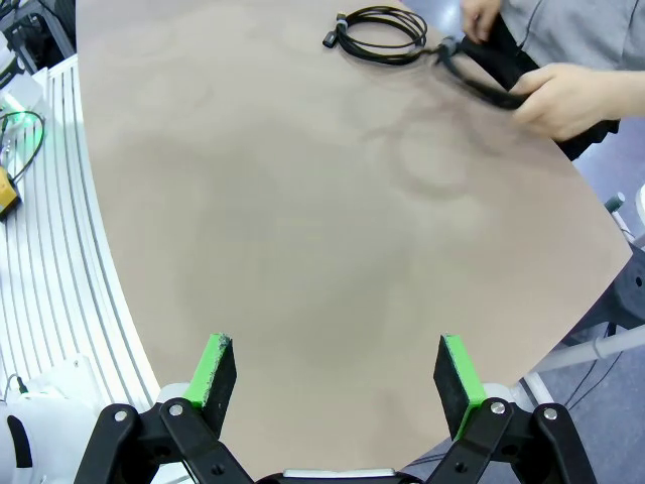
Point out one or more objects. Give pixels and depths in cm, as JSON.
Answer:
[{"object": "wrists", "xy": [574, 99], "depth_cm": 31.4}]

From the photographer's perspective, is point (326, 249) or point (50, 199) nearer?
point (326, 249)

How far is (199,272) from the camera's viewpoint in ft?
1.186

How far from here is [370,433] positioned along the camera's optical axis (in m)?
0.306

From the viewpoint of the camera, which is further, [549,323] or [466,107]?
[466,107]

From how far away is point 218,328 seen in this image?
0.340 meters

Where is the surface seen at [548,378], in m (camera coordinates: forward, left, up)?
(1.145, -0.855, -0.494)

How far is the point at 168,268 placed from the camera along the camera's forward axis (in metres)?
0.362

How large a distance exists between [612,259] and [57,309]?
2.736ft

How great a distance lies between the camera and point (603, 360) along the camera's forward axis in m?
1.169

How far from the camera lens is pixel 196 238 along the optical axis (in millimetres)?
376

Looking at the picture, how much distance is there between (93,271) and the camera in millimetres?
509

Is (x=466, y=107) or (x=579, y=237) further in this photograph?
(x=466, y=107)

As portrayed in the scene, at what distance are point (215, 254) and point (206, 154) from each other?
134 millimetres

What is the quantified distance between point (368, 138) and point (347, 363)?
0.266m

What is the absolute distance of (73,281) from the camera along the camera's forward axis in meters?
0.499

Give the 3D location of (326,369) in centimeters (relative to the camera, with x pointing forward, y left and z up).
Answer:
(32.9, -0.2, -11.2)

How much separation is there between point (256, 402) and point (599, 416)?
1.523m
